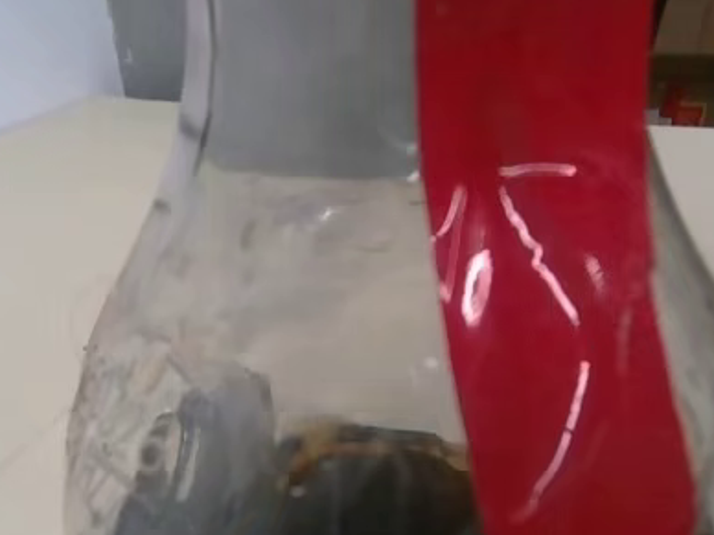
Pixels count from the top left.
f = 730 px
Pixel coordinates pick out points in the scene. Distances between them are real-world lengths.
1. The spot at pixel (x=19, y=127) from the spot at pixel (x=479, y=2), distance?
About 710 mm apart.
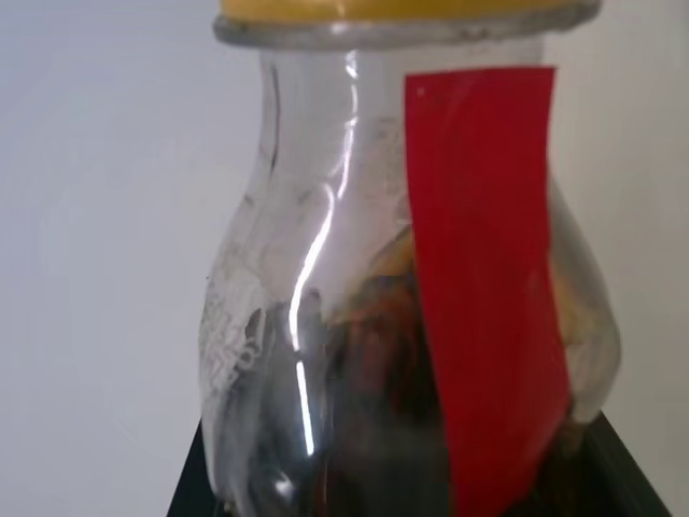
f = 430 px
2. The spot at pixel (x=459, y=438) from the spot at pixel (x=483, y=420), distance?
About 10 mm apart.
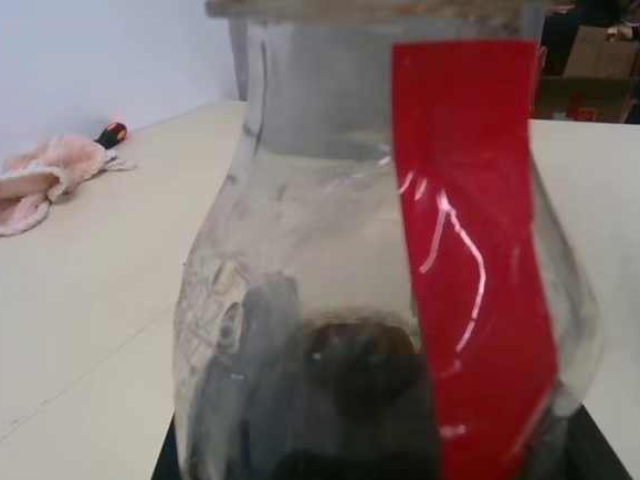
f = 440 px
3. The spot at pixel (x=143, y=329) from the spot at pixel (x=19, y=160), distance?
About 371 mm apart.
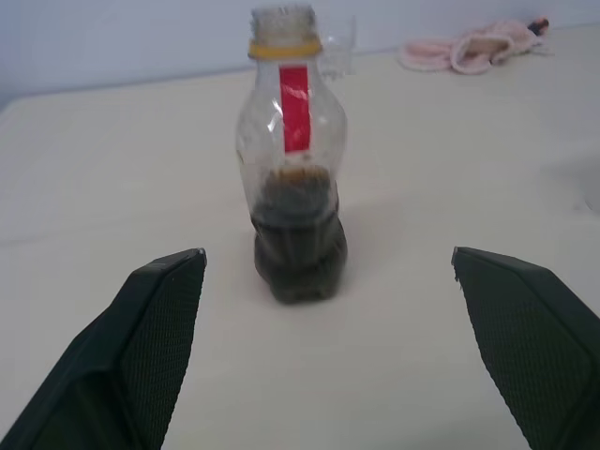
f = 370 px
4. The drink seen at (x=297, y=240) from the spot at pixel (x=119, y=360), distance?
About 150 mm apart.
